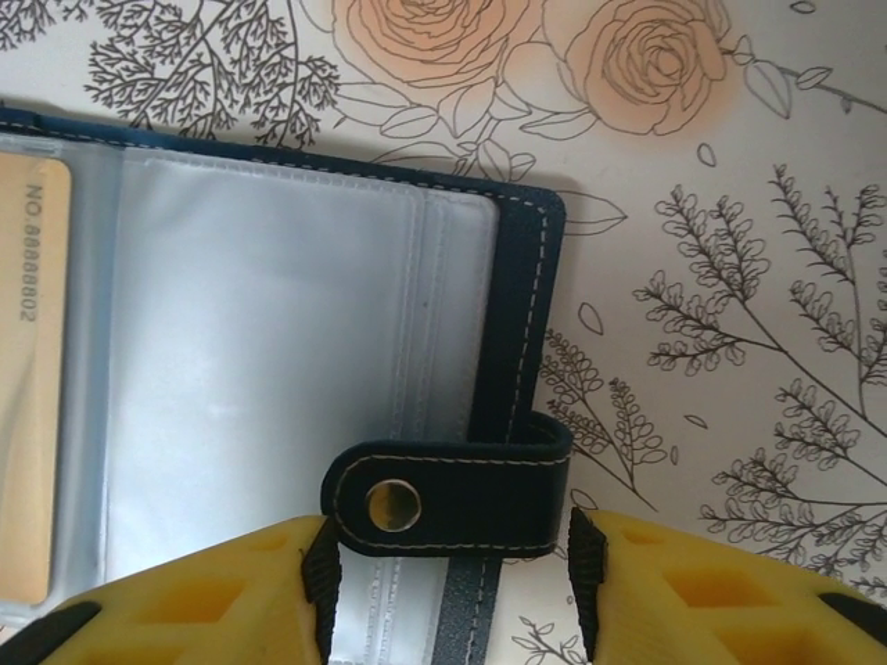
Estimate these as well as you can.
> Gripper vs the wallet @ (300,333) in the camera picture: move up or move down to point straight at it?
up
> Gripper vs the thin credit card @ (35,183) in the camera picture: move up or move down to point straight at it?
up
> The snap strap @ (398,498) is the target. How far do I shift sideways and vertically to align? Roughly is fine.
1 cm to the left / 1 cm up
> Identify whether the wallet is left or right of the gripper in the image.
left
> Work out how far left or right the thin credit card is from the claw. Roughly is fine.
8 cm to the left
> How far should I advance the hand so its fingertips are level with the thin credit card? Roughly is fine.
~3 cm
